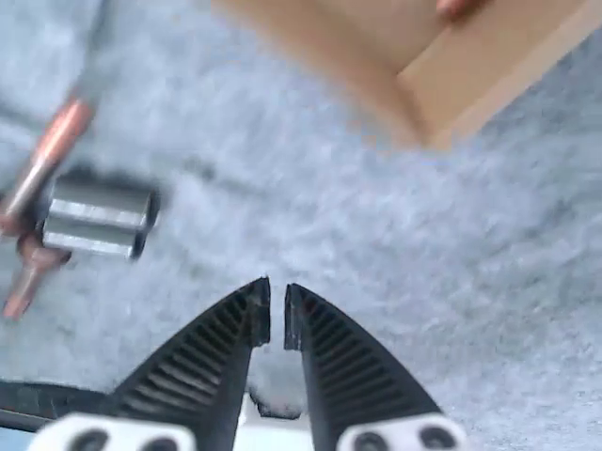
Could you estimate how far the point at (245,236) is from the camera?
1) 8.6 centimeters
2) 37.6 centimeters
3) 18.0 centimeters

3)

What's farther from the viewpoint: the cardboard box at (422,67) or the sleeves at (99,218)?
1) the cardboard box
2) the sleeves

2)

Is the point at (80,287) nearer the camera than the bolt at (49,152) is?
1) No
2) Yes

1)

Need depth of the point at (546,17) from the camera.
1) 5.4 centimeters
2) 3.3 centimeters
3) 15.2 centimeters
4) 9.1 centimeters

4)

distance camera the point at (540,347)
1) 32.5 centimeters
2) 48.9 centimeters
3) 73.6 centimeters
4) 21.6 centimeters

4)

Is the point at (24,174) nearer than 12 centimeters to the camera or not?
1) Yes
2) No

2)

